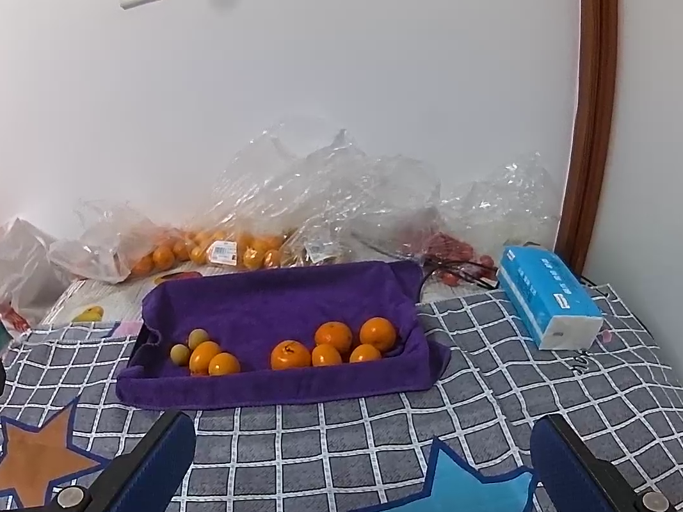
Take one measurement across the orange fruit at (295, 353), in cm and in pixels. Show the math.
Physical size ≈ 4.1 cm
Edge pixels: (270, 356), (310, 352)
Apparent size = √((310 − 270)² + (356 − 352)²) = 40 px
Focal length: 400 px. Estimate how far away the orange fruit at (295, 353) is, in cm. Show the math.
Distance = focal length × physical size / apparent size = 400 × 4.1 / 40 = 41.0 cm
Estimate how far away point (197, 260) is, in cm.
62.6
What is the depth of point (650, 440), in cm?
30.8
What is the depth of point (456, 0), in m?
0.499
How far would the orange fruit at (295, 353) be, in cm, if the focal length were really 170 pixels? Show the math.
Distance = focal length × physical size / apparent size = 170 × 4.1 / 40 = 17.4 cm
